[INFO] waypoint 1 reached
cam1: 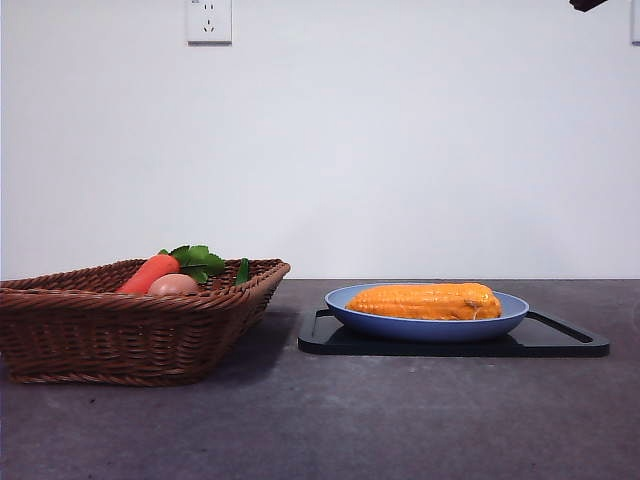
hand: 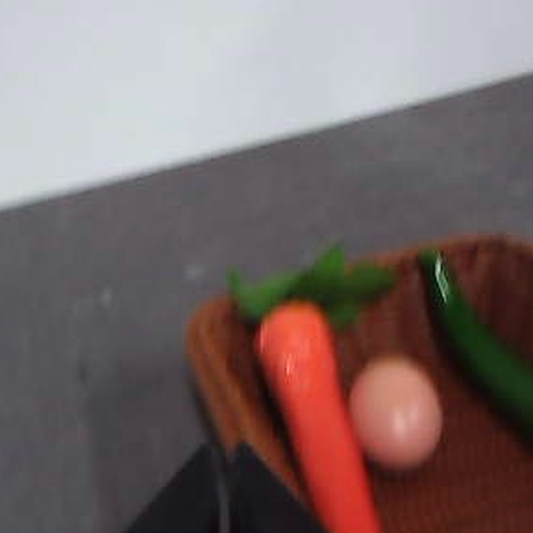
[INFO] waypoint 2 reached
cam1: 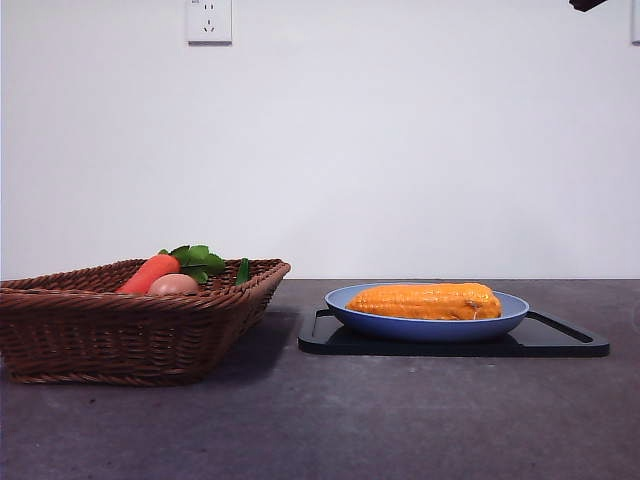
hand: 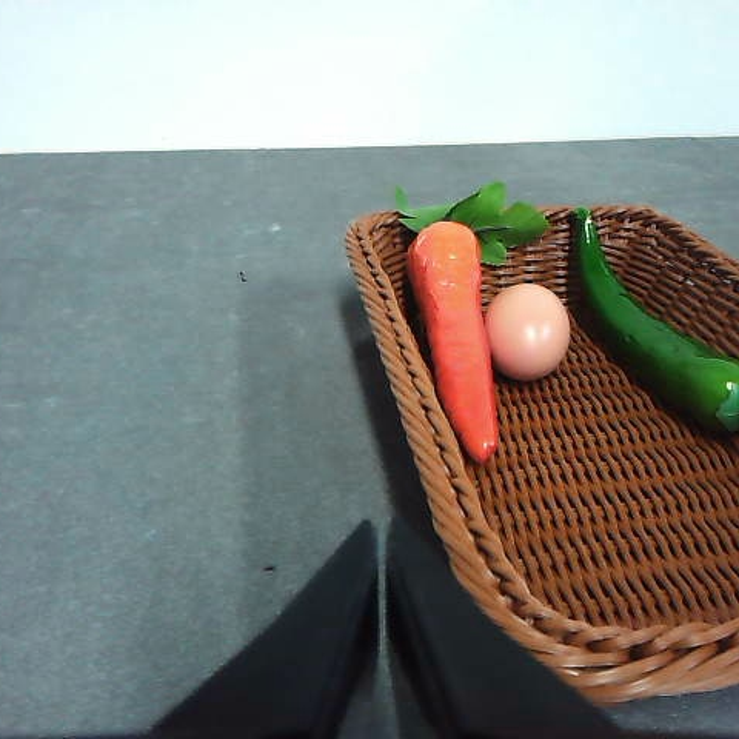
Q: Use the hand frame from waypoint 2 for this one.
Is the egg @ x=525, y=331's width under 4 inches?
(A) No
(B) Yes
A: (B)
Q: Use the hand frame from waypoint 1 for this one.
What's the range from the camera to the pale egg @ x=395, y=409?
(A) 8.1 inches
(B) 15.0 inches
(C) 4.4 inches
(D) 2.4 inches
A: (B)
